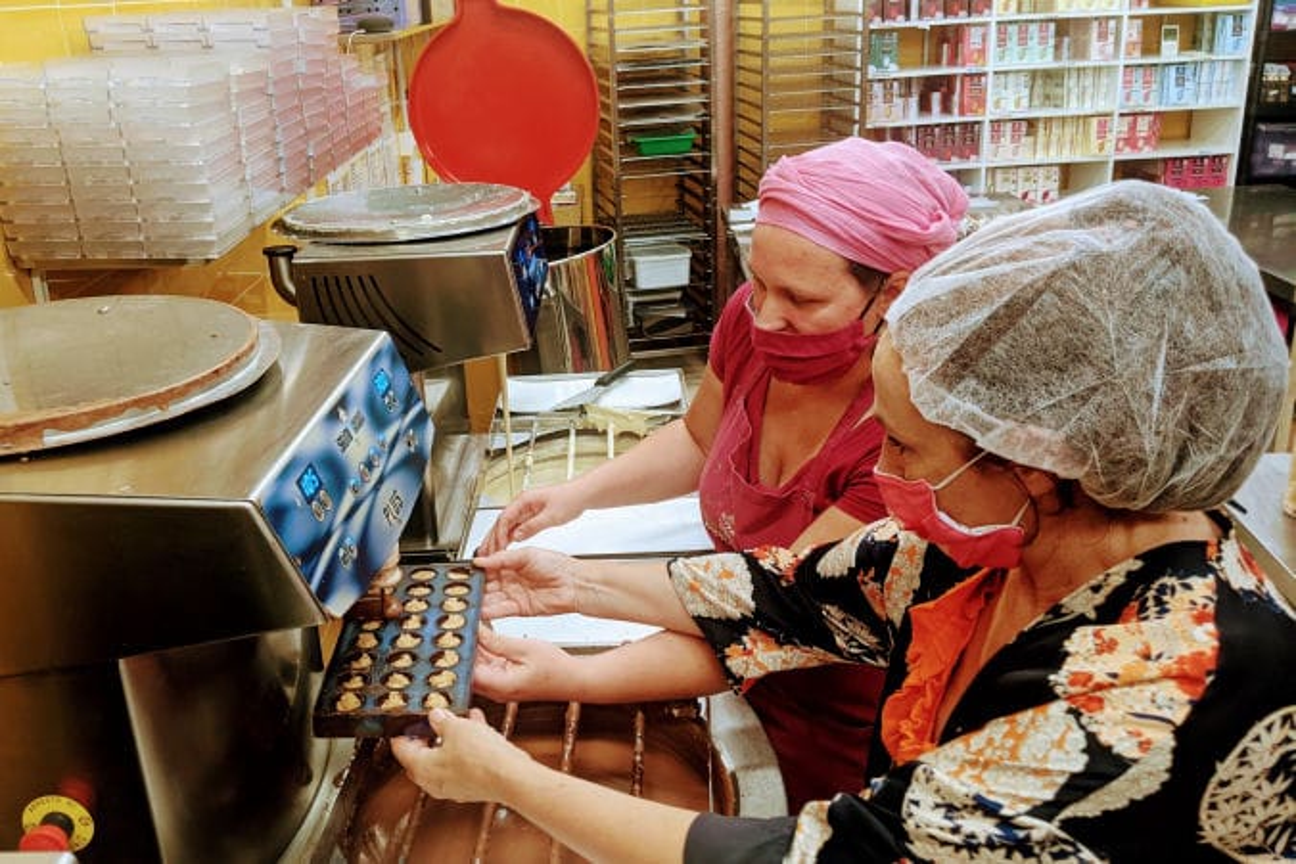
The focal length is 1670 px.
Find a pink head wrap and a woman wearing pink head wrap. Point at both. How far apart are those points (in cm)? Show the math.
Pink head wrap: pixel (865, 202), depth ≈ 199.5 cm
Woman wearing pink head wrap: pixel (788, 420), depth ≈ 217.3 cm
Gap in the image plane ≈ 27.2 cm
Depth gap = 217.3 − 199.5 = 17.8 cm
Straight-line distance = √(gap in the image plane² + depth gap²) = √(27.2² + 17.8²) = 32.5 cm
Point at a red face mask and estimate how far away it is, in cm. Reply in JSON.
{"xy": [949, 529], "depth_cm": 157.7}
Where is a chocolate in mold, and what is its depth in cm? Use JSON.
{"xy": [403, 656], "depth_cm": 172.0}
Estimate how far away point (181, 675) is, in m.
1.559
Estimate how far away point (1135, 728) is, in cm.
143.2
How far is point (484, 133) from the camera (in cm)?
302.2
